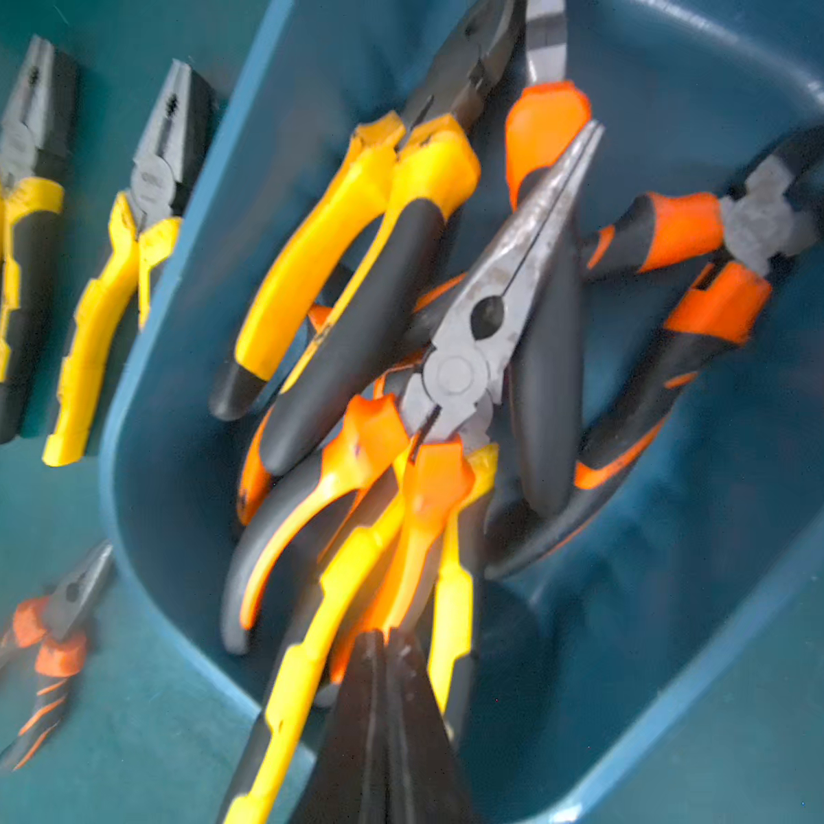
| gripper-frame in-plane gripper move to the yellow-handled pliers at 10,235 | Left by 0.17 m and up by 0.06 m. |
| TCP approach offset of the yellow-handled pliers at 10,235 | 0.15 m. |
